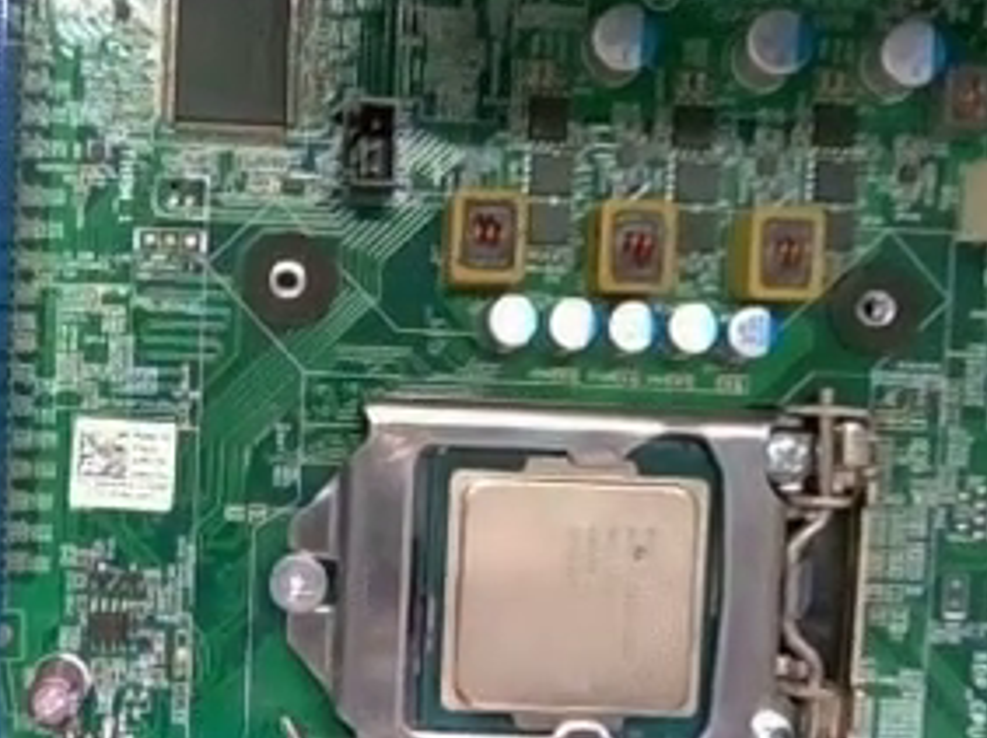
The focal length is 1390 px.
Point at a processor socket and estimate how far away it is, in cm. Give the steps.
Position in the image: (572, 585)
Edge pixels: (445, 583), (703, 595)
Size in the image = sqrt((703 - 445)**2 + (595 - 583)**2) = 258 px
Real size ~ 3.2 cm
Depth = focal length * real size / size in the image = 1390 * 3.2 / 258 = 17.2 cm
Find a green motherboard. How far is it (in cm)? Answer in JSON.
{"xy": [274, 239], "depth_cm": 17.4}
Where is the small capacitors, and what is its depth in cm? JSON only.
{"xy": [621, 327], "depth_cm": 16.9}
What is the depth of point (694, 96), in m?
0.175
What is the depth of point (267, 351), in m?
0.175
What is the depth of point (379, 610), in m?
0.174
